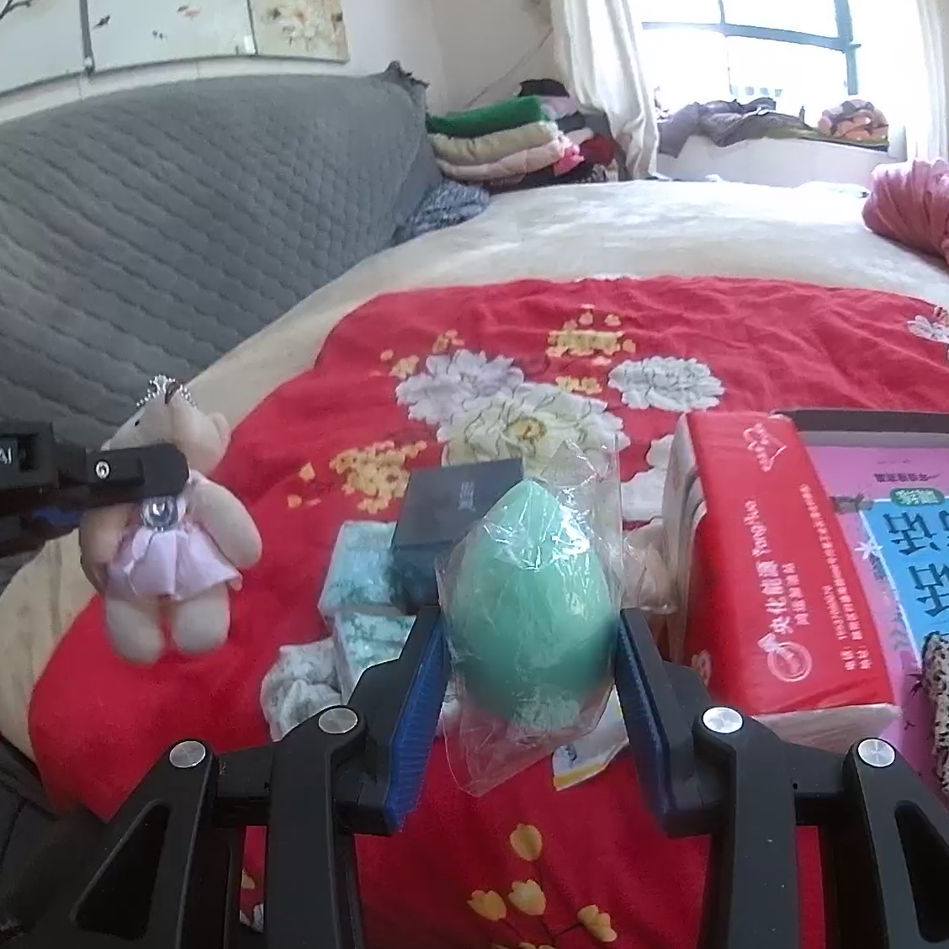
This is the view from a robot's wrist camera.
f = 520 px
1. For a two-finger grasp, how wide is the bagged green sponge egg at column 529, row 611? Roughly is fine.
4 centimeters
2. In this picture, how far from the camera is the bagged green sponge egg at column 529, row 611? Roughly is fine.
11 centimeters
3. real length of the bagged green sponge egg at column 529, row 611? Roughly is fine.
6 centimeters
